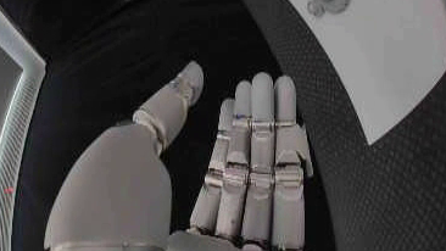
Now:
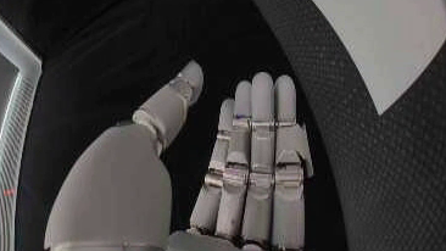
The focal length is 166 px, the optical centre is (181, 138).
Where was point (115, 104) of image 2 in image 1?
[117, 111]
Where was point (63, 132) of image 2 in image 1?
[65, 134]
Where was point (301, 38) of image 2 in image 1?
[299, 64]
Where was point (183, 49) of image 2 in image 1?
[186, 61]
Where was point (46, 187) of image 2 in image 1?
[46, 187]
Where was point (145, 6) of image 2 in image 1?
[150, 16]
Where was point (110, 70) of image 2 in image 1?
[113, 76]
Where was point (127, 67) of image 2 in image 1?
[130, 75]
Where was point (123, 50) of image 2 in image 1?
[127, 58]
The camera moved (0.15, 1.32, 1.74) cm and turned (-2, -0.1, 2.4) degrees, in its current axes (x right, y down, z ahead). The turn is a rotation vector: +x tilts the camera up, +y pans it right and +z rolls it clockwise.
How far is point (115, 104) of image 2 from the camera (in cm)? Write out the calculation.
Same point in image 1: (117, 111)
Lens distortion: too large to triangulate
Depth by eye ≈ 84.2 cm
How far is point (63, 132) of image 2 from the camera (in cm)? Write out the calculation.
Same point in image 1: (65, 134)
Lens distortion: too large to triangulate
Depth by eye ≈ 95.6 cm
